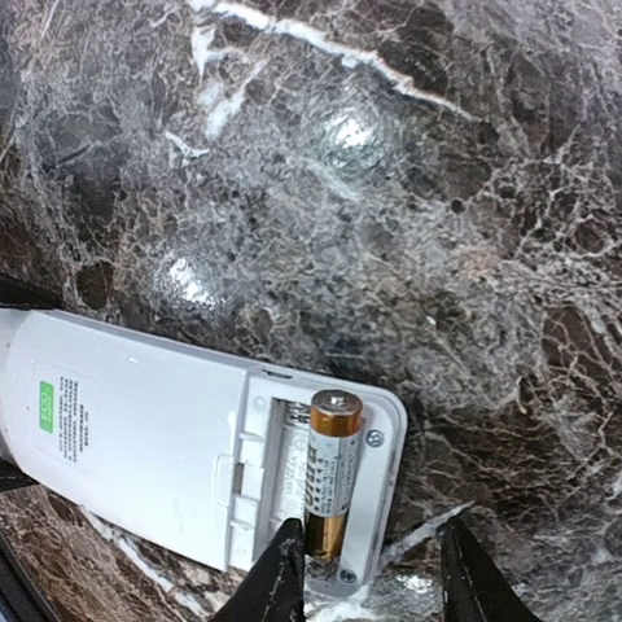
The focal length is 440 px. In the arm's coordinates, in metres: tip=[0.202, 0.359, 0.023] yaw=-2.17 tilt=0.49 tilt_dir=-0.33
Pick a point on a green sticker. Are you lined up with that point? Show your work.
Green sticker: pixel (48, 391)
Where the gripper would land: (373, 537)
Offset right in the picture ~ -0.094 m
Offset up in the picture ~ 0.031 m
Picture right, in the arm's axes = (cos(yaw), sin(yaw)) = (cos(-2.17), sin(-2.17)) = (-0.564, -0.826)
Picture up, in the arm's axes = (-sin(yaw), cos(yaw)) = (0.826, -0.564)
Move = offset right * picture right + offset up * picture up = -0.094 * (-0.564, -0.826) + 0.031 * (0.826, -0.564) = (0.079, 0.060) m
Target = tip + move = (0.202, 0.359) + (0.079, 0.060) = (0.281, 0.419) m
Length of the move = sqrt(0.079**2 + 0.060**2) = 0.099 m
Lined up (within 0.02 m)? 0.099 >= 0.02, so no
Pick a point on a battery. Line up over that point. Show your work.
Battery: pixel (336, 408)
Where the gripper would land: (373, 537)
Offset right in the picture ~ -0.005 m
Offset up in the picture ~ 0.034 m
Picture right, in the arm's axes = (cos(yaw), sin(yaw)) = (cos(-2.17), sin(-2.17)) = (-0.564, -0.826)
Picture up, in the arm's axes = (-sin(yaw), cos(yaw)) = (0.826, -0.564)
Move = offset right * picture right + offset up * picture up = -0.005 * (-0.564, -0.826) + 0.034 * (0.826, -0.564) = (0.031, -0.015) m
Target = tip + move = (0.202, 0.359) + (0.031, -0.015) = (0.233, 0.344) m
Length of the move = sqrt(0.031**2 + (-0.015)**2) = 0.034 m
Already lined up (within 0.02 m)? 0.034 >= 0.02, so no
